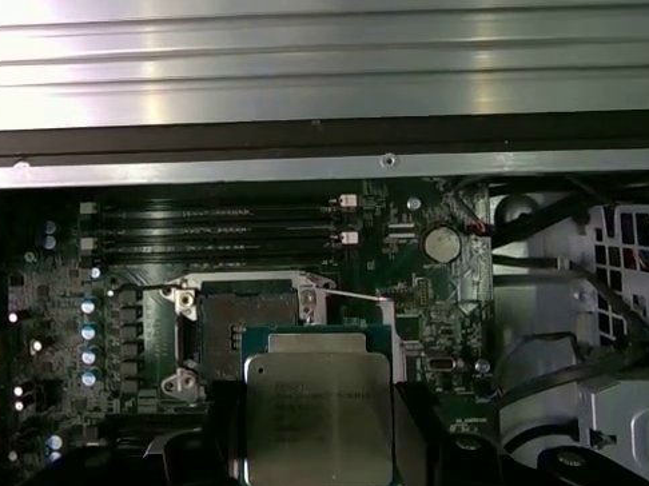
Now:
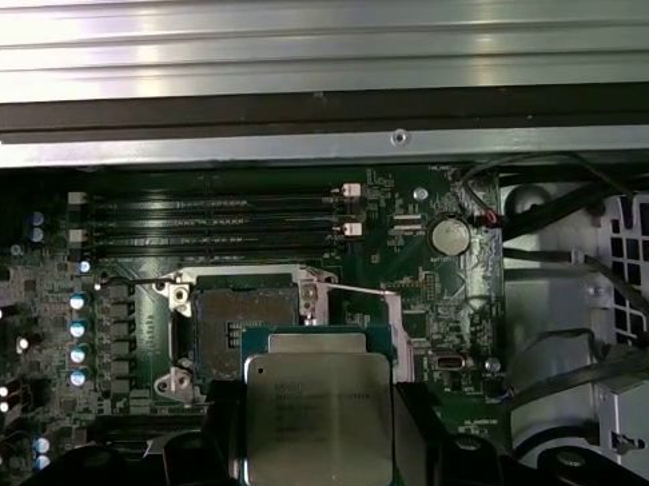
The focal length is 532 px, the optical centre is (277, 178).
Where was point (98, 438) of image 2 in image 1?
[108, 435]
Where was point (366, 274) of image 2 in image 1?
[362, 280]
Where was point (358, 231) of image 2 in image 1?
[354, 239]
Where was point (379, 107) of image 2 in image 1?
[371, 133]
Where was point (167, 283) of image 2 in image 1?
[173, 289]
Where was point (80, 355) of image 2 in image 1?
[91, 357]
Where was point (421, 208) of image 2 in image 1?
[414, 218]
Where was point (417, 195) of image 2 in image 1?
[410, 205]
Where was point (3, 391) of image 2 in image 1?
[18, 391]
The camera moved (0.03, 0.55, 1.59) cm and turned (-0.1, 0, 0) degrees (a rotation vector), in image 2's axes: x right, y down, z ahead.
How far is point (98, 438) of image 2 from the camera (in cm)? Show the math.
Same point in image 1: (108, 435)
Lens distortion: small
Corrected for the turn = (108, 435) rotated by (0.1, 0, 0) degrees = (108, 434)
Shift in x = 108 - 98 = 10 px
Pixels from centre = 108 - 277 = -169 px
Depth = (focal length · move right - pixels from centre · move ahead) / shift = (532 · 0.03 - (-169) · 1.59) / 10 = (15.96 - (-268.71)) / 10 = 284.67 / 10 = 28.5 cm
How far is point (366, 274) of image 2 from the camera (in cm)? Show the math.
Same point in image 1: (362, 280)
Lens distortion: small
Corrected for the turn = (362, 280) rotated by (0.1, 0, 0) degrees = (362, 279)
Shift in y = 279 - 274 = 5 px, too small to triangulate
Estimated depth ≈ 29.2 cm
